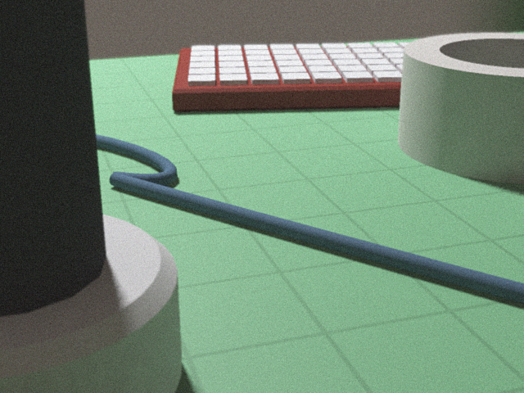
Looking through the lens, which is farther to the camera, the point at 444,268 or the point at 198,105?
the point at 198,105

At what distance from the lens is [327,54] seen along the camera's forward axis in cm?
54.0

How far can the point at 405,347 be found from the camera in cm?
22.2

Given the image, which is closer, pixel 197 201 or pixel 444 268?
pixel 444 268

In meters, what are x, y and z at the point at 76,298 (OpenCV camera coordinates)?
(-0.043, 0.023, 0.178)

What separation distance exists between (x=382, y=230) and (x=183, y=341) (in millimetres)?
105

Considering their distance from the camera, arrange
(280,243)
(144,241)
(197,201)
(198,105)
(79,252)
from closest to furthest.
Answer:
(79,252) → (144,241) → (280,243) → (197,201) → (198,105)

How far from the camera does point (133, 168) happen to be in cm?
36.7

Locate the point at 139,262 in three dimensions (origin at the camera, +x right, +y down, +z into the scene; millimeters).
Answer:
(-31, 17, 195)

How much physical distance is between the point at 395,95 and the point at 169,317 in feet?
1.006

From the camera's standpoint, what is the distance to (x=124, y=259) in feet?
0.645

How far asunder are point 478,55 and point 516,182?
9.9 cm

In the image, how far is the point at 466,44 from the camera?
410 millimetres

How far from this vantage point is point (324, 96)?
0.459 m

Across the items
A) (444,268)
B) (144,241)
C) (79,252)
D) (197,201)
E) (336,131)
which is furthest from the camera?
(336,131)

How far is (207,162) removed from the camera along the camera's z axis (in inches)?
14.72

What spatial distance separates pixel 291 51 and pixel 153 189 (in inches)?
9.64

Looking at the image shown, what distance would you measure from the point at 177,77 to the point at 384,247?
0.824 feet

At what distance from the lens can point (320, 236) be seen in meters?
0.282

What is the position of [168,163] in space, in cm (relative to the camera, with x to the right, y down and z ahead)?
(-4.3, -1.5, 35.4)

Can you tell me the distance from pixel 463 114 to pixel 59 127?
225mm

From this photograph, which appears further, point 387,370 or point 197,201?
point 197,201

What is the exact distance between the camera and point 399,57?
521 millimetres
